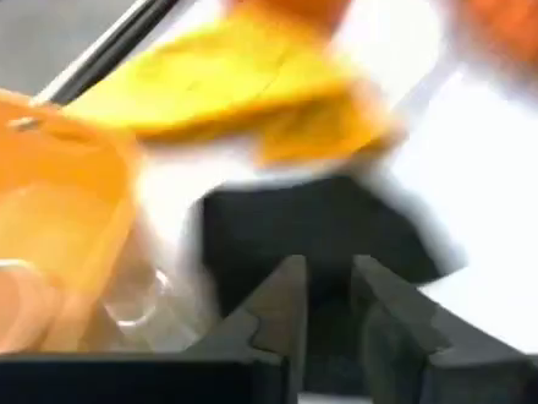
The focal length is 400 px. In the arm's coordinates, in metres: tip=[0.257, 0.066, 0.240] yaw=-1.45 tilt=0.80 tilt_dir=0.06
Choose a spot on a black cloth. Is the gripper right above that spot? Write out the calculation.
Black cloth: at (320, 219)
Going straight down, the gripper lands at: (291, 356)
Offset right in the picture ≈ 0.021 m
Offset up in the picture ≈ 0.102 m
Picture right, in the arm's axes = (cos(yaw), sin(yaw)) = (cos(-1.45), sin(-1.45)) = (0.121, -0.993)
Picture up, in the arm's axes = (-sin(yaw), cos(yaw)) = (0.993, 0.121)
Move = offset right * picture right + offset up * picture up = 0.021 * (0.121, -0.993) + 0.102 * (0.993, 0.121) = (0.104, -0.009) m
Target = tip + move = (0.257, 0.066) + (0.104, -0.009) = (0.361, 0.057) m
Length of the move = sqrt(0.104^2 + (-0.009)^2) = 0.104 m
Lined up (within 0.02 m)? 0.104 >= 0.02, so no
